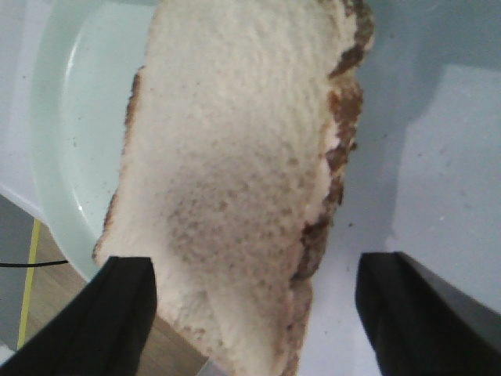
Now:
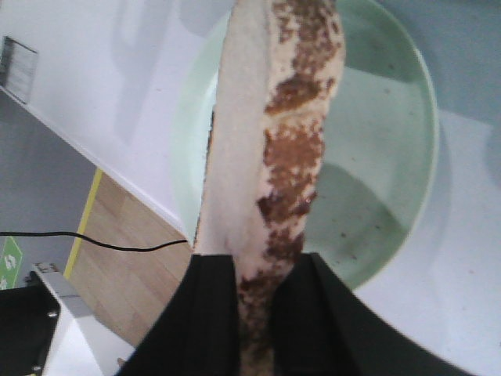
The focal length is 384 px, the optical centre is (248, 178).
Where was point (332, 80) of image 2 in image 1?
moved
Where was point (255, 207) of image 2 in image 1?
moved
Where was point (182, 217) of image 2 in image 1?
[57, 215]
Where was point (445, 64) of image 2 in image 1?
out of view
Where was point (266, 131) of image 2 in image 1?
moved
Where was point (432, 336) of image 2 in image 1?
[329, 301]
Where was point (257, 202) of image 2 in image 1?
moved
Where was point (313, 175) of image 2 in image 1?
moved
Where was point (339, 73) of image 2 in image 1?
moved
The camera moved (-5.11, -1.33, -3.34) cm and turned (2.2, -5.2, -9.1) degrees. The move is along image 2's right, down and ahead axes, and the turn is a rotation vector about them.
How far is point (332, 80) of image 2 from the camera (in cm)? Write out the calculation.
Match in image 1: it moved, so can't triangulate
Estimated depth ~ 7.9 cm
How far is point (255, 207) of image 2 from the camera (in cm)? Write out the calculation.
Match in image 1: it moved, so can't triangulate
Estimated depth ~ 8.4 cm
